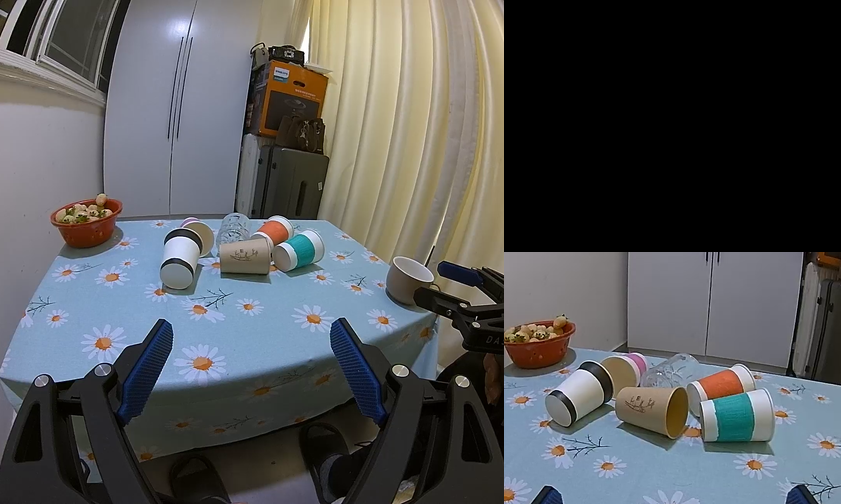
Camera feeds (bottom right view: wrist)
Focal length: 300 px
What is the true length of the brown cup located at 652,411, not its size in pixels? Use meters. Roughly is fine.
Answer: 0.10 meters
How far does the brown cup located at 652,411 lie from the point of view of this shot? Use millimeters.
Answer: 393 millimeters
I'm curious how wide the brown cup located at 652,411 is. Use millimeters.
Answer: 60 millimeters
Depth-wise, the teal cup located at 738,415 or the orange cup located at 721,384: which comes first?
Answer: The teal cup
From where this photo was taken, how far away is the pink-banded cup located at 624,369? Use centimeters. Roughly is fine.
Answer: 49 centimeters
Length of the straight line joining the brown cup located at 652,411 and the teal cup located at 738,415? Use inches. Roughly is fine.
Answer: 4 inches
